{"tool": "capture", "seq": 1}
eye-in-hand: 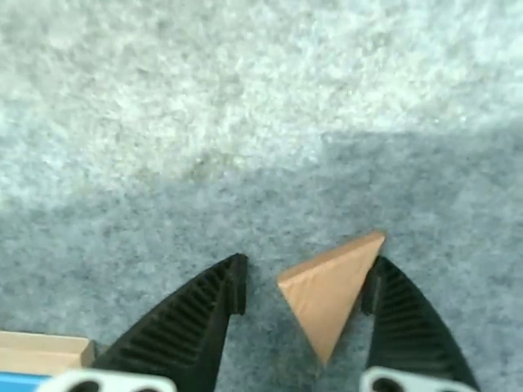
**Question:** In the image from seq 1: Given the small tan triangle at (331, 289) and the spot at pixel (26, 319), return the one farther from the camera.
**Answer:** spot at pixel (26, 319)

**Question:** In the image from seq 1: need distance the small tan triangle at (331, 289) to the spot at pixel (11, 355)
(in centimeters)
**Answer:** 10.7

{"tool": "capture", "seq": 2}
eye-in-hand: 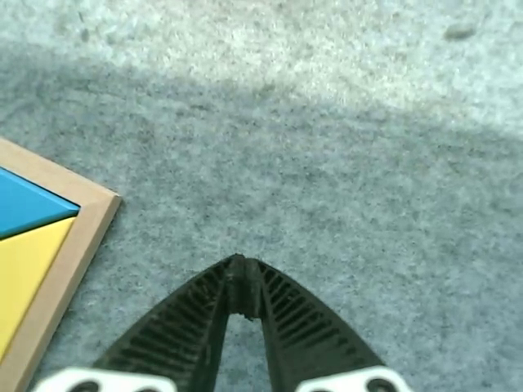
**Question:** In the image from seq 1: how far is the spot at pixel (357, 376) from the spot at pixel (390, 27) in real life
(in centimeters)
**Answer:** 10.9

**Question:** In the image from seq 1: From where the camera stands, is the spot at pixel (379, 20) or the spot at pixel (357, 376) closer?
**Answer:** spot at pixel (379, 20)

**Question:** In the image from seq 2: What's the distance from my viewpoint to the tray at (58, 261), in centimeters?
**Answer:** 14.4

